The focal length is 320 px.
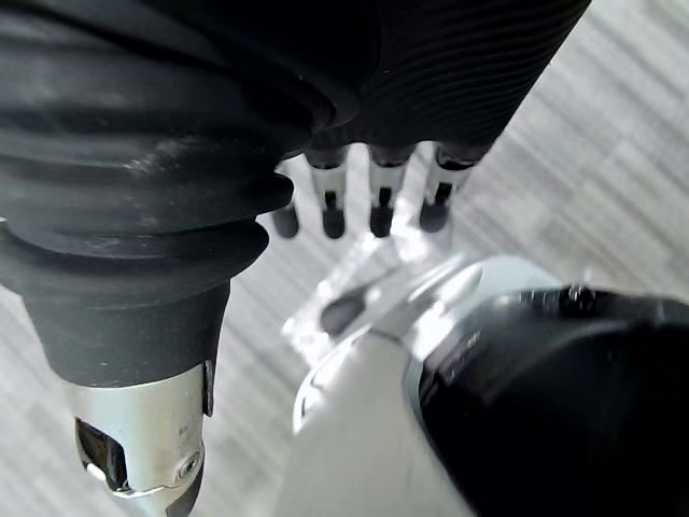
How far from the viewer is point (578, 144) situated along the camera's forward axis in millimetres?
559

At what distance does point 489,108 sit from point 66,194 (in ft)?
0.349

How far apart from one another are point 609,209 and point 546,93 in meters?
0.229

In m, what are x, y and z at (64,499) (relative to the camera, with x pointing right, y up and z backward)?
(-0.518, -0.433, -0.597)

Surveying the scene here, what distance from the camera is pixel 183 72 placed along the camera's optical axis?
3.4cm

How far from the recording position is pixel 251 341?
0.581m

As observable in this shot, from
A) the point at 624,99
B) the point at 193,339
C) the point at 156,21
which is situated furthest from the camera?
the point at 624,99

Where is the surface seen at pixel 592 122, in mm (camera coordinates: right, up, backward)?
(442, 257, -558)

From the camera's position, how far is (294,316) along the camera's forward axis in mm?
574

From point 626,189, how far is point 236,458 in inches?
32.84

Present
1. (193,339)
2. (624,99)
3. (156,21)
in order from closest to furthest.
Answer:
(156,21)
(193,339)
(624,99)

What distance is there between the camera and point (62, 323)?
5.1cm

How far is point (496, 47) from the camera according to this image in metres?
0.067

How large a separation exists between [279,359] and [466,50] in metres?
0.568

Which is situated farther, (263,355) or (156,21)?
(263,355)

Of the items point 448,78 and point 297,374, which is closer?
point 448,78

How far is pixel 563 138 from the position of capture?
1.833 feet

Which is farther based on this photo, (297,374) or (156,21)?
(297,374)

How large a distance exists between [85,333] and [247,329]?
1.804 feet

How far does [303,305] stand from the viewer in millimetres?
572

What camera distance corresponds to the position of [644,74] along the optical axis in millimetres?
555

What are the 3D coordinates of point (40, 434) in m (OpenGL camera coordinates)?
(-0.561, -0.310, -0.598)

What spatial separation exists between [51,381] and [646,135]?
116.4 centimetres
